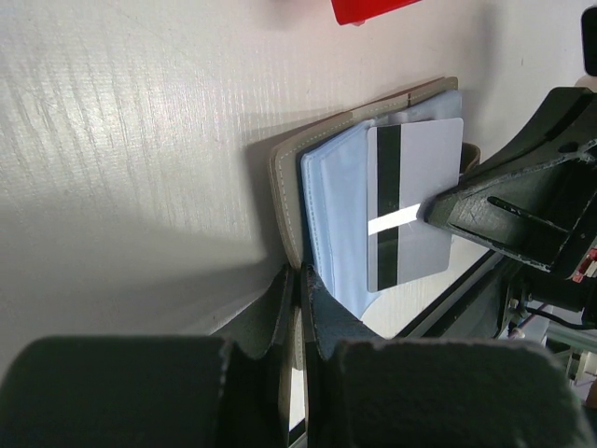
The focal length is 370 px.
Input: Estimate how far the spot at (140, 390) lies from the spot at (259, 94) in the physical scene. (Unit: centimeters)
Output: 10.4 cm
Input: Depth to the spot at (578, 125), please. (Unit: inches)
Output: 7.7 in
